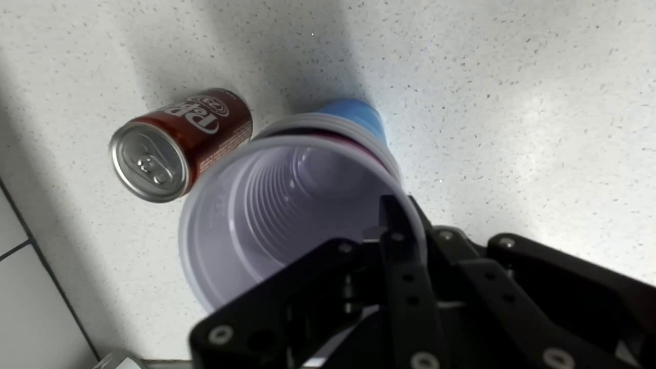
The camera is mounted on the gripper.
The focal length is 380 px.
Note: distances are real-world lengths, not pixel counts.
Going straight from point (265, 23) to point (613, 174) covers 29.0 cm.
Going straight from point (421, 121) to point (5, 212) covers 46.2 cm.
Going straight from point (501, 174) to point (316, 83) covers 16.5 cm.
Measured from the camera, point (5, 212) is 42.3 cm away.
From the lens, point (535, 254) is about 11.4 cm away.
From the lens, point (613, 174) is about 28.5 cm away.
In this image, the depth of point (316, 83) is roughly 30.2 cm.
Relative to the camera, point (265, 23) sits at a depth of 29.2 cm.
